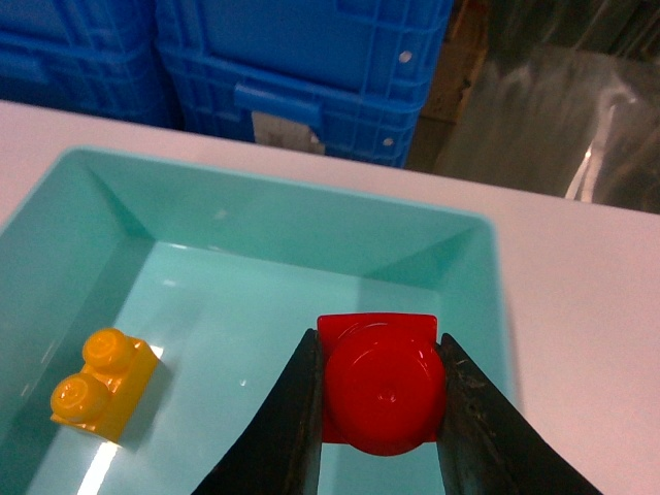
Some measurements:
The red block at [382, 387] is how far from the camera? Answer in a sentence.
It's 3 in away.

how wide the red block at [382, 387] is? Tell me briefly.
Around 1 in across.

